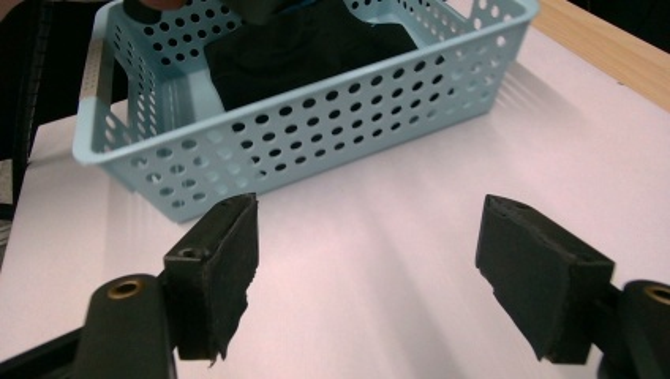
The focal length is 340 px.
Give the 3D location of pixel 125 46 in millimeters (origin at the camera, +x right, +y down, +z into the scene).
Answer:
(-183, -125, 299)

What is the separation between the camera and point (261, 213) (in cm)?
25.4

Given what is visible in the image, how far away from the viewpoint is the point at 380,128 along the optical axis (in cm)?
25.1

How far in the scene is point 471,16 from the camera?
0.881 ft

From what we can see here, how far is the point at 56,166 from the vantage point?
313mm

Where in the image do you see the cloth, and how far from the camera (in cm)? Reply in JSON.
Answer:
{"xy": [307, 48], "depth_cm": 32.1}

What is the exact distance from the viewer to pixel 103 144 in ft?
0.665

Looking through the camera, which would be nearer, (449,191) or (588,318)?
(588,318)

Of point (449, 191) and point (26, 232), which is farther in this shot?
point (26, 232)

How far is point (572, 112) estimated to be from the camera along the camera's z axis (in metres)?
0.272

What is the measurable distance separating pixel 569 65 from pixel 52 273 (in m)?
0.453

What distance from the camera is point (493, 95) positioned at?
0.269 meters

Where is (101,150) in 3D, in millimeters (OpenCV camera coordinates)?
(-135, -22, 199)

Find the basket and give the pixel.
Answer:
[332,133]

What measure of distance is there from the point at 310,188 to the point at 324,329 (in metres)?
0.104

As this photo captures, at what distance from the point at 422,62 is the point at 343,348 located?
180mm

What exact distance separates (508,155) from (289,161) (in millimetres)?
162

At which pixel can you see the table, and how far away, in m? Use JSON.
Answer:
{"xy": [380, 261], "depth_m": 0.219}

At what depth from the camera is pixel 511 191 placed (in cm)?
23.6

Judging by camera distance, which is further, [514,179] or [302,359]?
[514,179]
